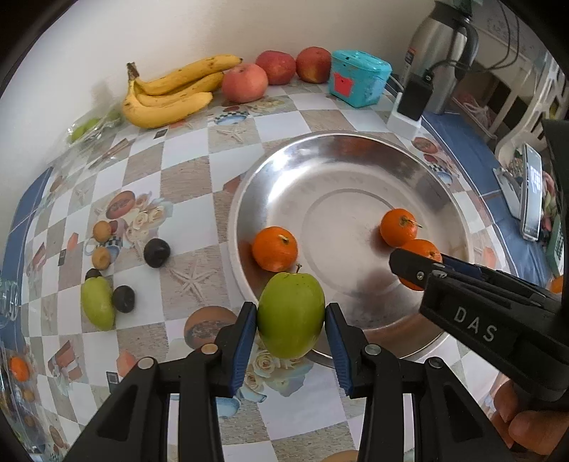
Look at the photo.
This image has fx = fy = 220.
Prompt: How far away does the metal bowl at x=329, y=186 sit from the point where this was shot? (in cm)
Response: Roughly 22.1 centimeters from the viewpoint.

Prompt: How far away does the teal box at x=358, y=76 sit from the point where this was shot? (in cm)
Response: Roughly 23.2 centimeters from the viewpoint.

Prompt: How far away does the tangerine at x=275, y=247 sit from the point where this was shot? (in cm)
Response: Roughly 16.3 centimeters from the viewpoint.

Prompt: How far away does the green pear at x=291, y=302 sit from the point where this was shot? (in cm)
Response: Roughly 10.9 centimeters from the viewpoint.

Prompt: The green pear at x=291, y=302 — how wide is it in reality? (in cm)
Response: Somewhere near 3.6 centimeters.

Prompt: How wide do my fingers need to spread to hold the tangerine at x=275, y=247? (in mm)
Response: Looks like 35 millimeters.

